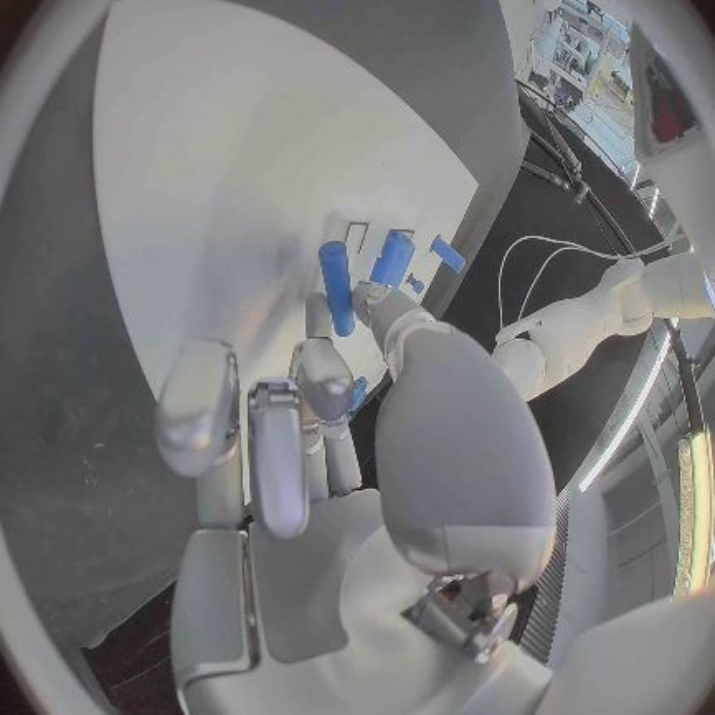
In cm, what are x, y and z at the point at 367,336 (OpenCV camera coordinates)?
(1.2, -2.1, 27.5)

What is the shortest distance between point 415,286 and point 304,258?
162mm

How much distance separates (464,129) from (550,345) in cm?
28.9

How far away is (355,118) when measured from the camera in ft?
0.296

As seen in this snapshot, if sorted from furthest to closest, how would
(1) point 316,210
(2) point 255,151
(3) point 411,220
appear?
(3) point 411,220, (1) point 316,210, (2) point 255,151

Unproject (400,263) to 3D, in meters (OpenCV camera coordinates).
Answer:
(0.032, -0.056, 0.159)

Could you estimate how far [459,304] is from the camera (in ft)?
2.133

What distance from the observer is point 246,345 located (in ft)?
0.416

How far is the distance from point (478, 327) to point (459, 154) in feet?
1.712

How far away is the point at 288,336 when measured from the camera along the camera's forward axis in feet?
0.503

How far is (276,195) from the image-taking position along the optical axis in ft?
0.290

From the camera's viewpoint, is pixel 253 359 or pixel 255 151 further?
pixel 253 359

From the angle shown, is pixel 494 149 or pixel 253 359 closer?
pixel 253 359

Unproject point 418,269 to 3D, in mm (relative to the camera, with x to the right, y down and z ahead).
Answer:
(78, -90, 271)

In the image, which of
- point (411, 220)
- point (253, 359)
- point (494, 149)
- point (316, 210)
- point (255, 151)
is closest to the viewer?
point (255, 151)

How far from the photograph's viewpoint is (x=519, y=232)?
521 mm

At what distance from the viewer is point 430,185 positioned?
17.8 cm

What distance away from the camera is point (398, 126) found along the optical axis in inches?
4.40

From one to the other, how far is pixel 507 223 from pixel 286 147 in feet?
2.339

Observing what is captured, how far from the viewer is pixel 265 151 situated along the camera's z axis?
0.072 meters

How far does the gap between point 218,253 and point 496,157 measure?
413mm

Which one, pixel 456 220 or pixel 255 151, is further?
pixel 456 220

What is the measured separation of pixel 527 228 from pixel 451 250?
20.41 inches
